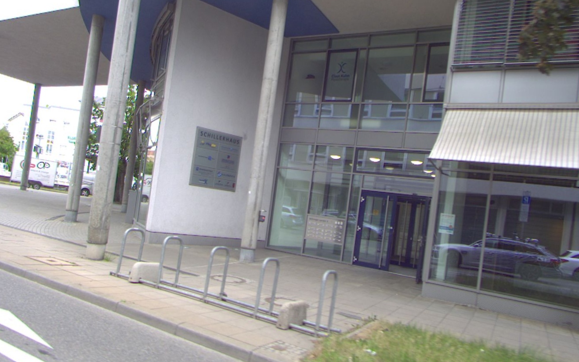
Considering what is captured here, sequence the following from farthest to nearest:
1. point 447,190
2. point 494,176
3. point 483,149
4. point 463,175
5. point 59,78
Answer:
point 59,78, point 463,175, point 447,190, point 494,176, point 483,149

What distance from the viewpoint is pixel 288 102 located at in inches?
642

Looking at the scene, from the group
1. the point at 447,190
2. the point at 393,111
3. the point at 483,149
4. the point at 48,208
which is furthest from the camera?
the point at 48,208

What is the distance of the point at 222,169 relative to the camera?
1355 centimetres

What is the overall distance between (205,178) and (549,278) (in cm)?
1038

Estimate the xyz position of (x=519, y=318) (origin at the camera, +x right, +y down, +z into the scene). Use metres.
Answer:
(4.48, 2.59, 8.59)

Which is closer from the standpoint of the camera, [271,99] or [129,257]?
[129,257]

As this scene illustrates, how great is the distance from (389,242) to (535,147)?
5430mm

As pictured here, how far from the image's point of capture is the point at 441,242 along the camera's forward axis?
10105mm

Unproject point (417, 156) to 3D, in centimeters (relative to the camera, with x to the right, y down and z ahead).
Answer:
(397, -73, 1366)

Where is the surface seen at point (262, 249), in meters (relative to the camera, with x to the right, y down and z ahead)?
(-0.92, 2.21, 14.38)

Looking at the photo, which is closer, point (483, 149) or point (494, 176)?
point (483, 149)

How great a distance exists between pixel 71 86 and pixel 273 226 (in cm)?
1968

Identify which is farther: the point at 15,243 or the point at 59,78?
the point at 59,78

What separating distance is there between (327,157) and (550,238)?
7488 millimetres

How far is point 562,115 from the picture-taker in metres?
8.55

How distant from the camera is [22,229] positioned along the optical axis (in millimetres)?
11658

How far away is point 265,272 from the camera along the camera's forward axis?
10.1 m

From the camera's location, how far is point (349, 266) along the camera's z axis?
12996 millimetres

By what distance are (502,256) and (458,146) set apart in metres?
11.2

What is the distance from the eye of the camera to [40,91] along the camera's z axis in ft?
92.8

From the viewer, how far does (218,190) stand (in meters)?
13.6

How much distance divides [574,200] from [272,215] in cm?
1949
